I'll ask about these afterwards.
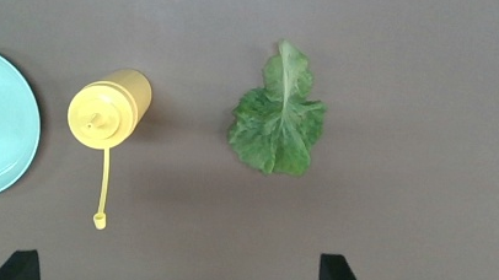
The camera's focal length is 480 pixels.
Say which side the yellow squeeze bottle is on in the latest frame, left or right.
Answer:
left
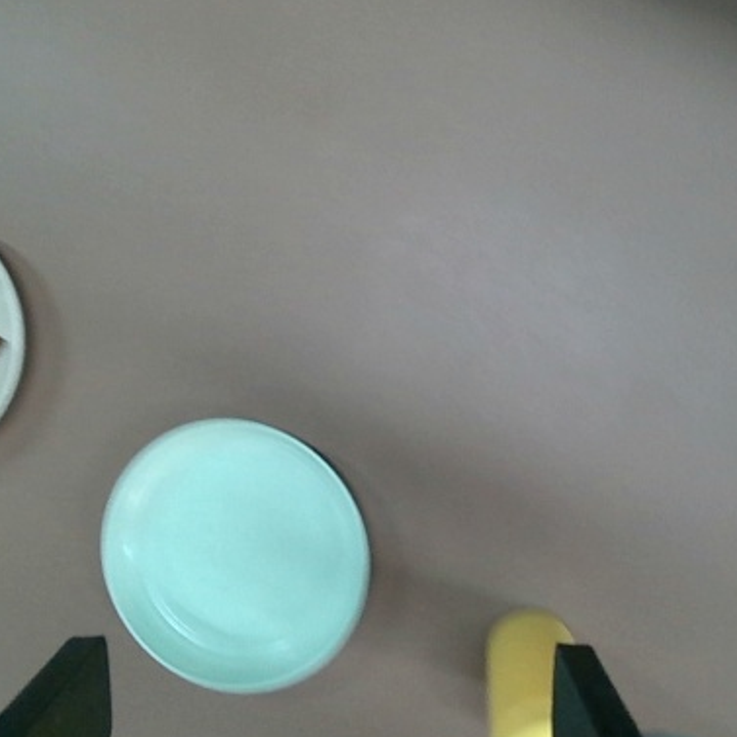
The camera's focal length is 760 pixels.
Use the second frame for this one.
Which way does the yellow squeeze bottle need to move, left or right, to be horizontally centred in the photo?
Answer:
left
